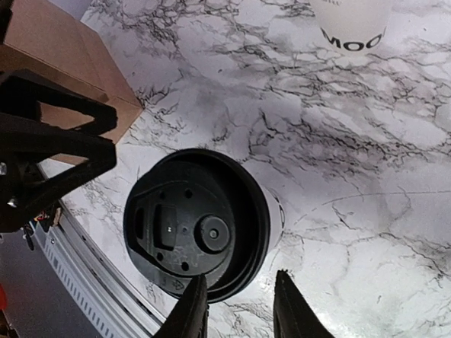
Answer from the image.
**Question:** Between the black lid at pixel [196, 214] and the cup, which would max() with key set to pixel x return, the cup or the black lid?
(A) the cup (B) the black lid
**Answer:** A

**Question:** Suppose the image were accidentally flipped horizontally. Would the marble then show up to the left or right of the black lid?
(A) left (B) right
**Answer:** A

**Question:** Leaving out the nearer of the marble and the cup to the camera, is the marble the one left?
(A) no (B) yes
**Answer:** B

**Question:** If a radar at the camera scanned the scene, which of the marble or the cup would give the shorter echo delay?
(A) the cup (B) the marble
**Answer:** A

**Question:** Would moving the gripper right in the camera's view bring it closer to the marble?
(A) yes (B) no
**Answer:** A

